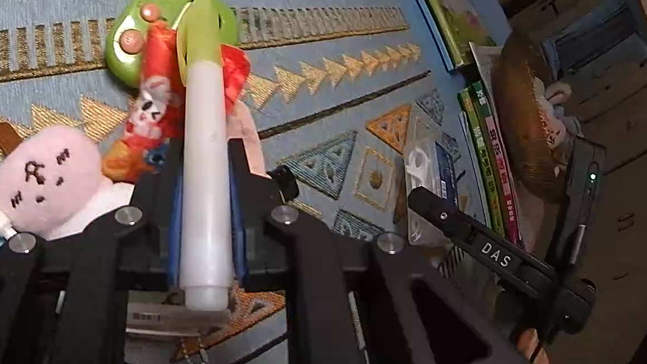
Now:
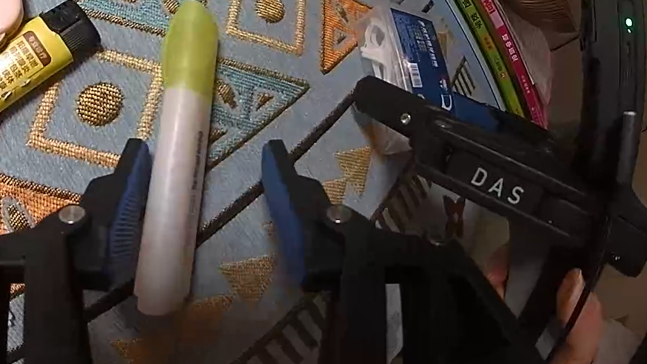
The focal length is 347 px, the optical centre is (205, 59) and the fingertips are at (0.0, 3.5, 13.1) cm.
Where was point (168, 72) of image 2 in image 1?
[324, 218]
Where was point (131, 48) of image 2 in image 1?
[307, 200]
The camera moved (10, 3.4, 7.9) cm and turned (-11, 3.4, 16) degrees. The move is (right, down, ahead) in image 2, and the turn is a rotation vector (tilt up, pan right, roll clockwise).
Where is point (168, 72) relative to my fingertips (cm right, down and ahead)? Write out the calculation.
In image 1: (324, 218)
Lens distortion: too large to triangulate
Estimated depth ~ 13.2 cm
Right of the camera = (x - centre x) * depth / focal length = (168 - 205) * 13.2 / 347 = -1.4 cm
Down from the camera = (y - centre y) * depth / focal length = (72 - 59) * 13.2 / 347 = 0.5 cm
From the fingertips = (right, down, depth) - fingertips = (-1.4, 0.5, 13.2) - (0.0, 3.5, 13.1) = (-1.4, -3.0, 0.1) cm
Would the fingertips close on that exact spot? no
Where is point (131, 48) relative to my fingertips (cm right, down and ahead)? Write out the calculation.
In image 1: (307, 200)
Lens distortion: too large to triangulate
Estimated depth ~ 14.0 cm
Right of the camera = (x - centre x) * depth / focal length = (131 - 205) * 14.0 / 347 = -3.0 cm
Down from the camera = (y - centre y) * depth / focal length = (48 - 59) * 14.0 / 347 = -0.4 cm
From the fingertips = (right, down, depth) - fingertips = (-3.0, -0.4, 14.0) - (0.0, 3.5, 13.1) = (-3.0, -3.9, 0.9) cm
Would the fingertips close on that exact spot? no
